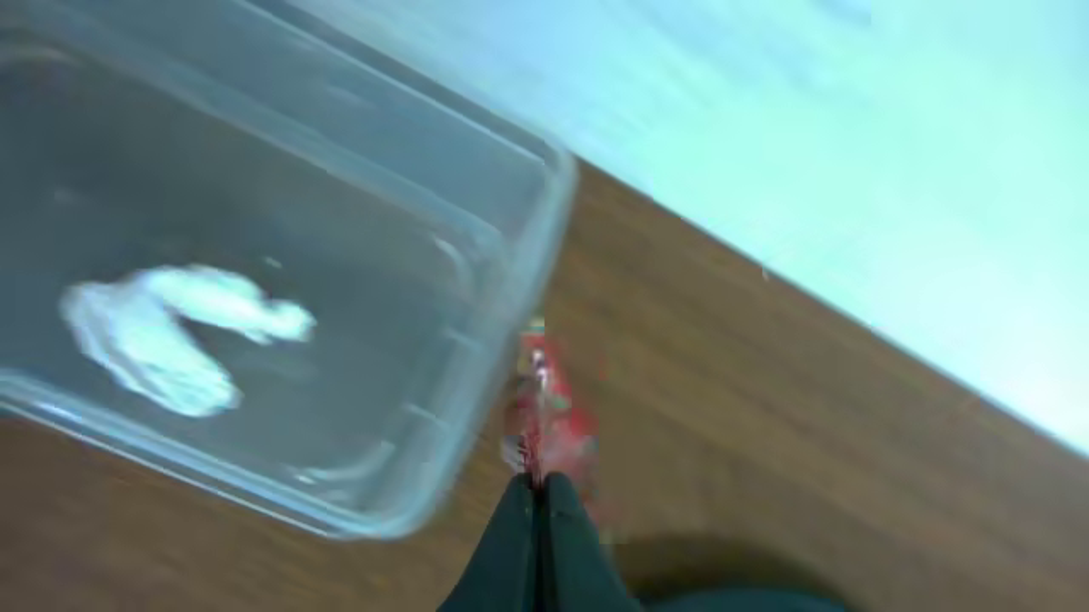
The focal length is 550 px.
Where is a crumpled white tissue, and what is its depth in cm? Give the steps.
Position in the image: (171, 332)
Edge pixels: (146, 396), (211, 267)
Size in pixels = sqrt((211 - 146)^2 + (396 - 267)^2) = 144 px
Real size ≈ 6.6 cm
Distance from the camera = focal length * real size / size in pixels = 550 * 6.6 / 144 = 25.2 cm
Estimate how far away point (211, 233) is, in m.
0.293
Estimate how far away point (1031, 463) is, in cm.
43.4
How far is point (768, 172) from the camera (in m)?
0.357
